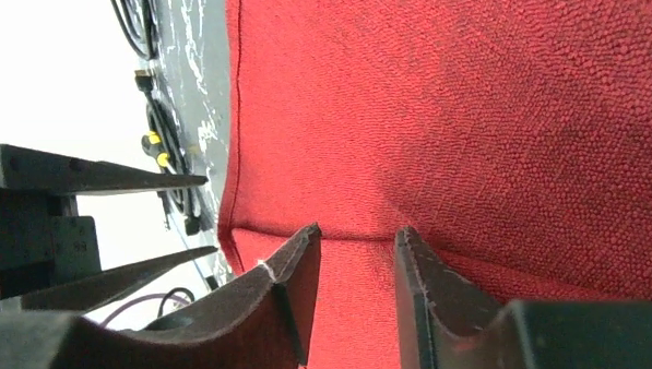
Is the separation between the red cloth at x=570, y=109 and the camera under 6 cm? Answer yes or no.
No.
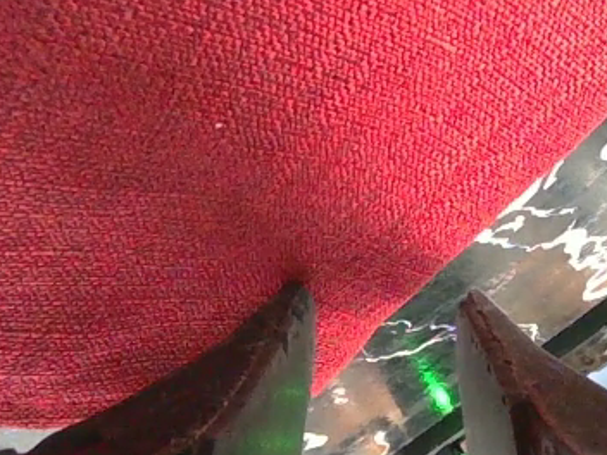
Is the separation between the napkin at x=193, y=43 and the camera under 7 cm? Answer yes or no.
No.
